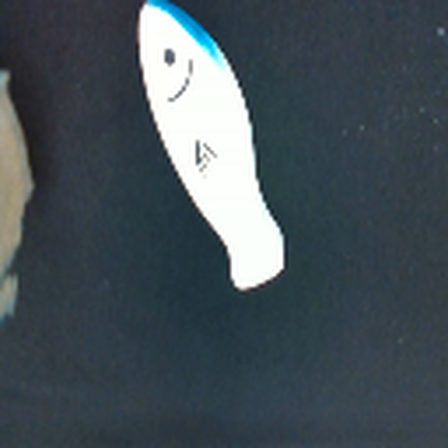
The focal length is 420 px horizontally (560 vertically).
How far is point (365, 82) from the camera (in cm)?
18.2
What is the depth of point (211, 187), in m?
0.184
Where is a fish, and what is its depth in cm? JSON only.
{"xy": [211, 141], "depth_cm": 17.6}
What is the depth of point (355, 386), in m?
0.253
